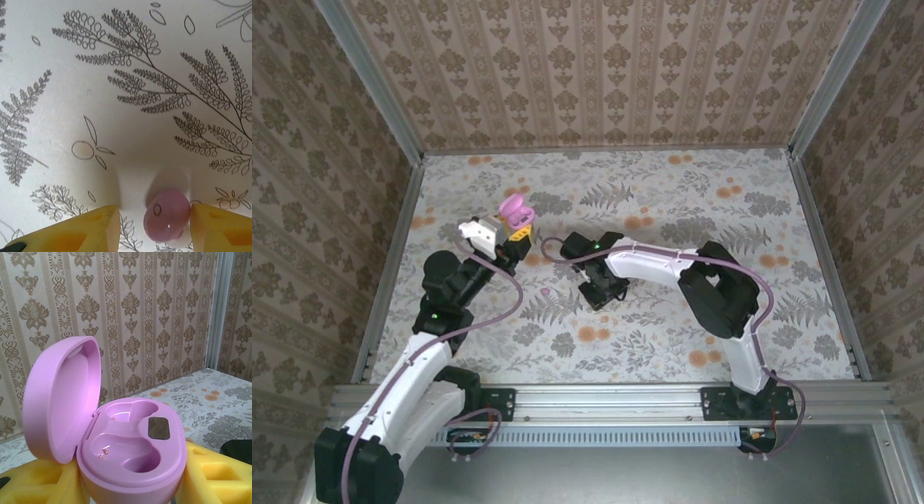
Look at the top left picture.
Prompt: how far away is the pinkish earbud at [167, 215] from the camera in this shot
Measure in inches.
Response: Roughly 3.5 inches.

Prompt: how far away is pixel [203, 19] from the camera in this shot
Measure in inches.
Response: Roughly 2.8 inches.

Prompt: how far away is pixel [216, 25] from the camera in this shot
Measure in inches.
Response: Roughly 2.8 inches.

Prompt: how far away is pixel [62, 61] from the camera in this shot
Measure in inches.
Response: Roughly 3.1 inches.

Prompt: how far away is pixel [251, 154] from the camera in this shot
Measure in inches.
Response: Roughly 3.4 inches.

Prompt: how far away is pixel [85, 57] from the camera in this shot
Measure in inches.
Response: Roughly 3.1 inches.

